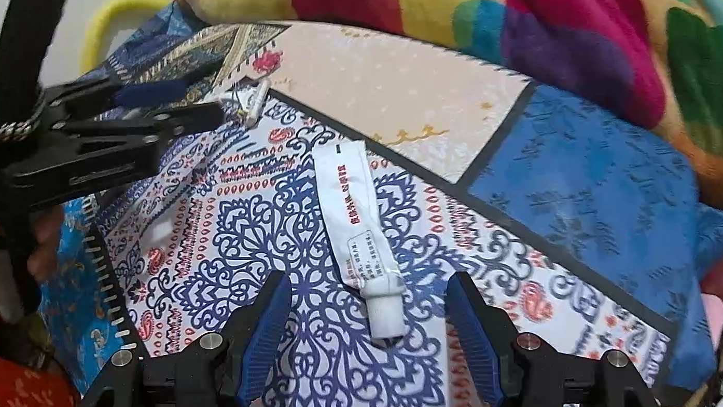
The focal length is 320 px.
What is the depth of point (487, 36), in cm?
23.1
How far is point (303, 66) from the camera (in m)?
0.226
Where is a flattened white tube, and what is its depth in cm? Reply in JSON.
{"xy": [359, 231], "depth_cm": 13.7}
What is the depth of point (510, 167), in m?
0.149
